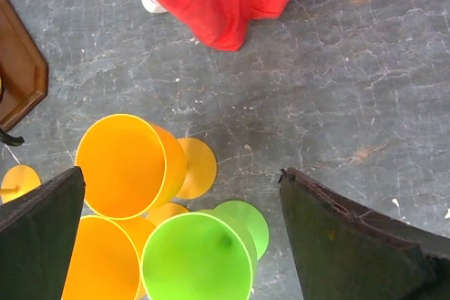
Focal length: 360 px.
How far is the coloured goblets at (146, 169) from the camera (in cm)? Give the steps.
Actual size ~ 7.8 cm
Endpoints: (129, 115), (159, 207)
Apparent size = sqrt((159 - 129)**2 + (207 - 115)**2) = 97 px
Distance = focal length * actual size / apparent size = 360 * 7.8 / 97 = 28.9 cm
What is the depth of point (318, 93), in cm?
39.3
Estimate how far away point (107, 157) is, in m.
0.319
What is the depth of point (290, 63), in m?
0.406
